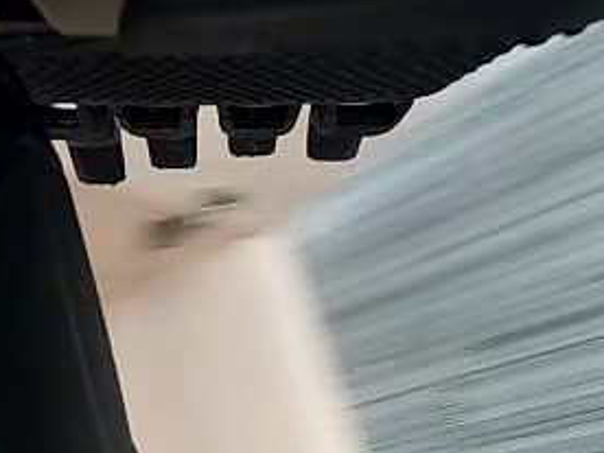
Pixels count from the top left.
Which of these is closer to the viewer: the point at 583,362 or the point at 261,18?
The point at 261,18.
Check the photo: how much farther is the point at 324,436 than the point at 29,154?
57.2 cm.
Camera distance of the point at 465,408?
61.5 cm.
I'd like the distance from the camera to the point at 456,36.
6.5 cm.
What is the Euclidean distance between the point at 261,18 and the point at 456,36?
1.8 cm.
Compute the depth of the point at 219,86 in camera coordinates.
7.6 cm.
